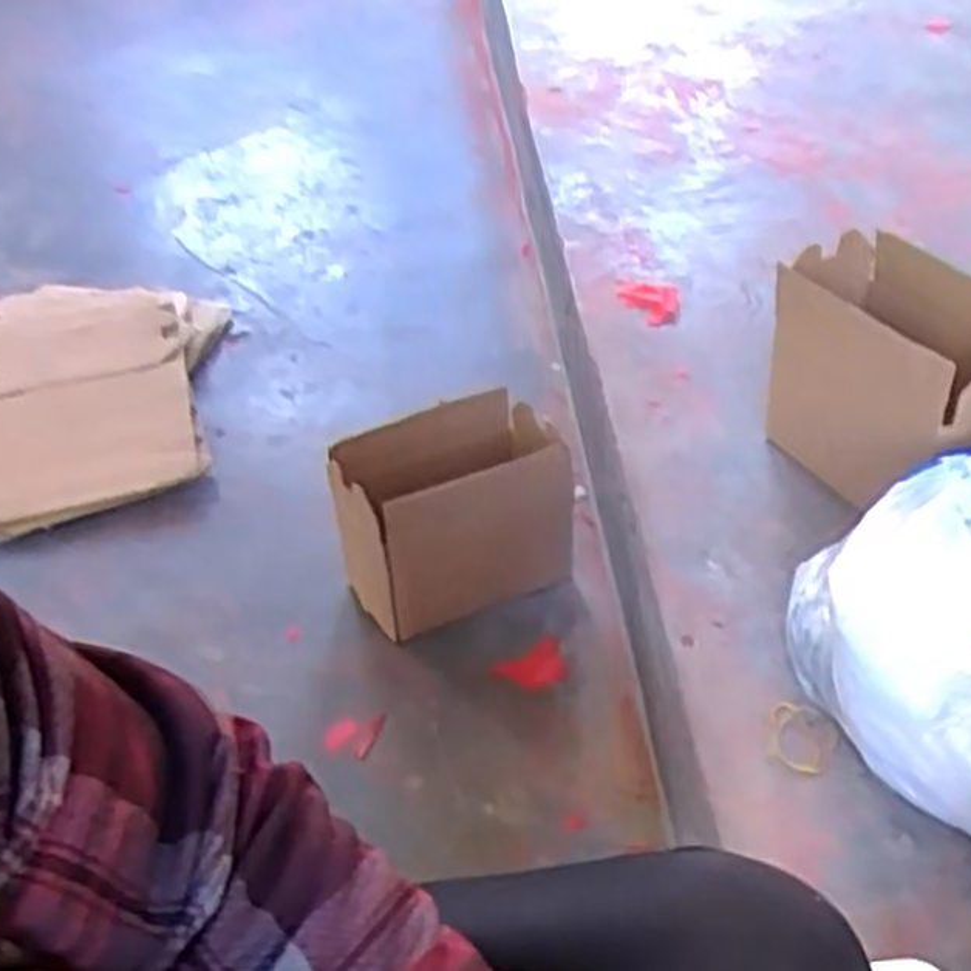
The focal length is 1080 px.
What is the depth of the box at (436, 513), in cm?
104.2
